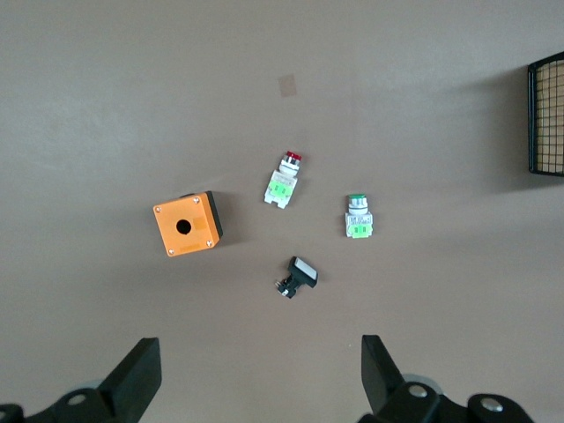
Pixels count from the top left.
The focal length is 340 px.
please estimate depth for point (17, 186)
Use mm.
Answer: 543 millimetres
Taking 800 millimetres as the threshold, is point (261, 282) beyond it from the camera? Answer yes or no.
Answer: no
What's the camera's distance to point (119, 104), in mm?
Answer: 511 millimetres
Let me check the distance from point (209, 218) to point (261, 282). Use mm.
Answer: 146 millimetres
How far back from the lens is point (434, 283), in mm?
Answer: 554 millimetres
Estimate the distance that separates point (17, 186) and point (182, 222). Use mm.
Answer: 292 millimetres
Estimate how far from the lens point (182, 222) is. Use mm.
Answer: 492 millimetres
